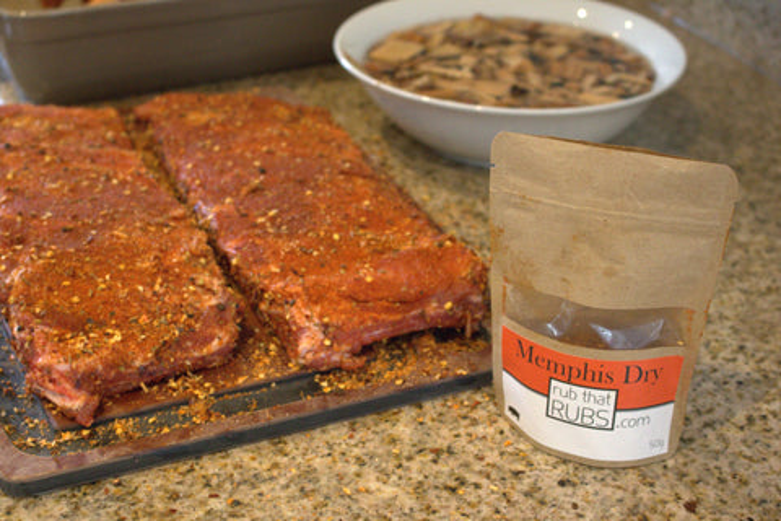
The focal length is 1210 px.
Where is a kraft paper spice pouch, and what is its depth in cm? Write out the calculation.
Position in the image: (601, 292)
Edges: (594, 464), (604, 145)
Apparent span = sqrt((604 - 594)^2 + (464 - 145)^2) = 319 px
True span: about 15.0 cm
Depth = focal length * true span / apparent span = 1210 * 15.0 / 319 = 56.9 cm
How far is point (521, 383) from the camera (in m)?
0.598
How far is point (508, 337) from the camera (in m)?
0.594
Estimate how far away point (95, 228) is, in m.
0.692
